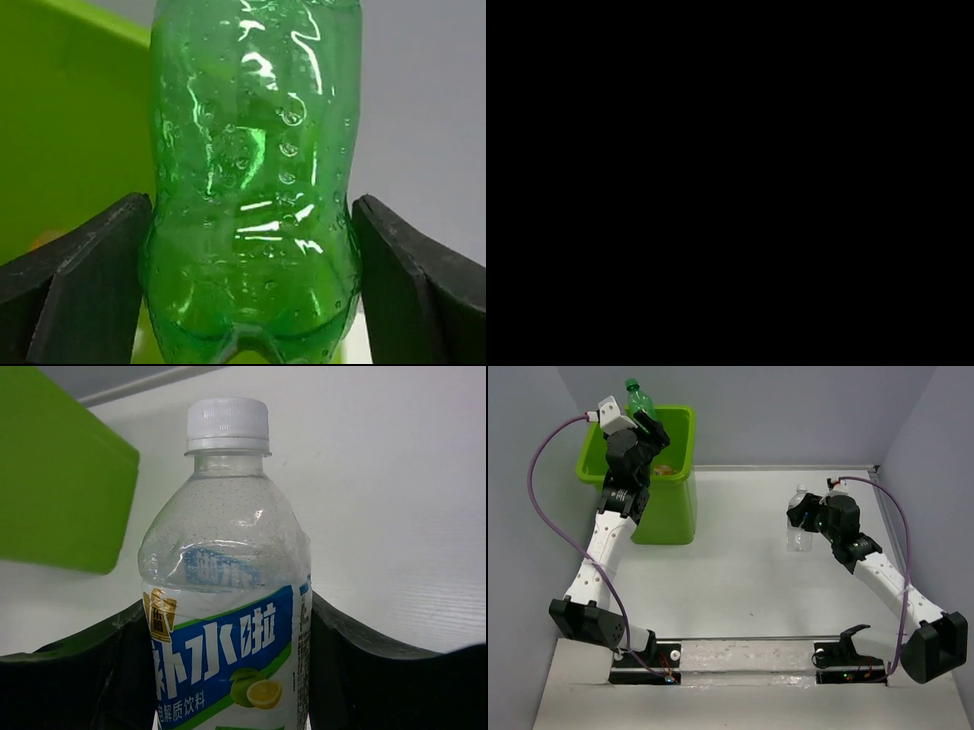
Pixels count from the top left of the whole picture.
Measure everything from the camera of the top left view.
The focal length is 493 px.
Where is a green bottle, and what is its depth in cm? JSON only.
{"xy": [252, 67], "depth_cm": 11.5}
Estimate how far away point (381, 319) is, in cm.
11.4
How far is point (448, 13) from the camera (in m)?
0.451
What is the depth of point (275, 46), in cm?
11.7
